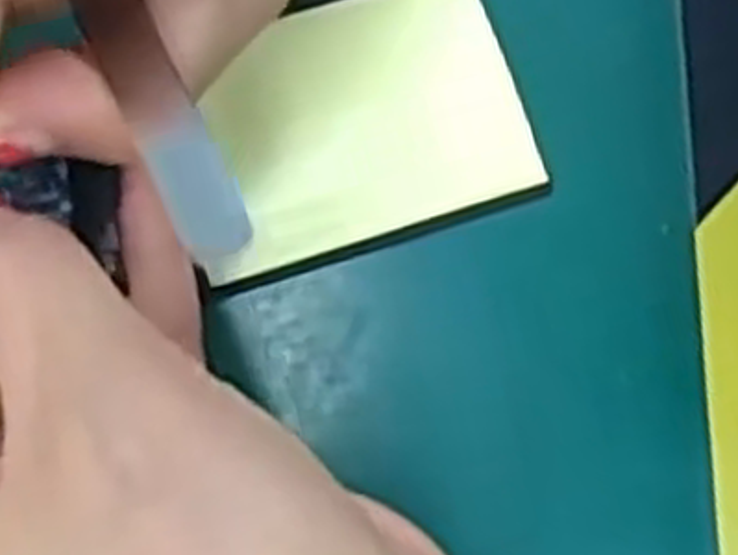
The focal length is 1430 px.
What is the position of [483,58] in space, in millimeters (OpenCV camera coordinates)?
(24, -45, 294)

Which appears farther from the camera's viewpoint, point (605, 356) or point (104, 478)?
point (605, 356)

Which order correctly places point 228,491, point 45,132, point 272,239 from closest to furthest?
1. point 228,491
2. point 45,132
3. point 272,239

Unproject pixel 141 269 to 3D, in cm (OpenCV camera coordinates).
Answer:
(-3.8, -0.1, 23.6)

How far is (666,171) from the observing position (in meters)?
0.287

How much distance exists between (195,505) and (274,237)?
0.355 ft

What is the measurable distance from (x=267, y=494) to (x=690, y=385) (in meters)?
0.125

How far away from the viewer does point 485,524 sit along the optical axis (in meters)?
0.274

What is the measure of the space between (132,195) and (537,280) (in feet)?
0.292

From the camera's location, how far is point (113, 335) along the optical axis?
0.623 feet

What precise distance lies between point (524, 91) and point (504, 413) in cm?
6.6

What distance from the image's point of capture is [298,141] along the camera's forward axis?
289mm

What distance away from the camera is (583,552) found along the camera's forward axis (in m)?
0.272

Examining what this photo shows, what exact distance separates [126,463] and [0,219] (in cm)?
4.8

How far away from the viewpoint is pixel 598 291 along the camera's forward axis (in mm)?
285

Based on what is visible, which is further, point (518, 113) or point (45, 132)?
point (518, 113)

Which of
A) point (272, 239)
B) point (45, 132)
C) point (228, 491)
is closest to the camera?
point (228, 491)

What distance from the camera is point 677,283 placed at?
0.934 ft

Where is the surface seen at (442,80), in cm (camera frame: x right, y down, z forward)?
(1.5, -4.0, 29.3)

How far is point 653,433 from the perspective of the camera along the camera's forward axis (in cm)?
27.8

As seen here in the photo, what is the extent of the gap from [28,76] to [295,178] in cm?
8.1

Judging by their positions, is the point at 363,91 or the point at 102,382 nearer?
the point at 102,382

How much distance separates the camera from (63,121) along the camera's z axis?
21.7 cm
